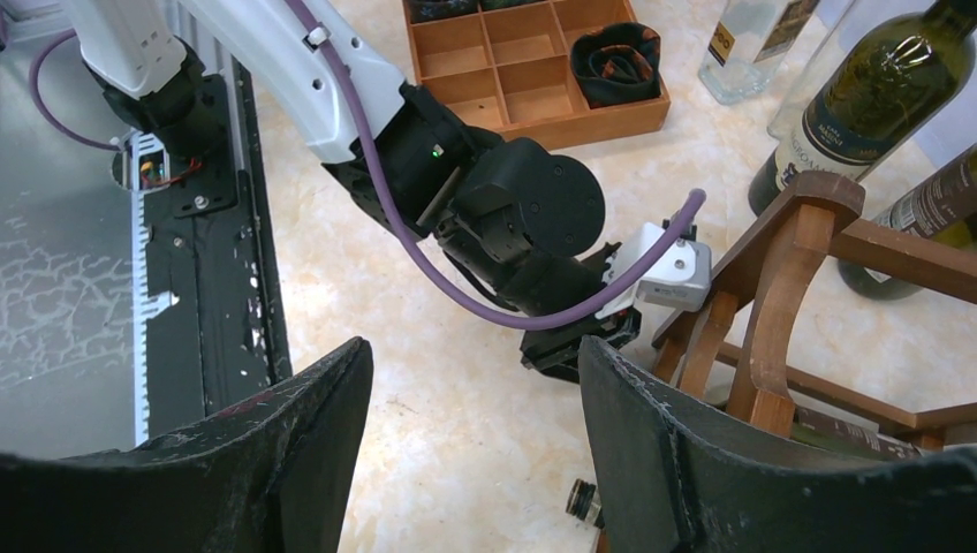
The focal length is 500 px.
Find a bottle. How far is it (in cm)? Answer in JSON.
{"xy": [900, 75], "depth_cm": 34.0}
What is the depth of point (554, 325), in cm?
30.4
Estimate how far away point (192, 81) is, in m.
0.497
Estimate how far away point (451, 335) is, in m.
0.483
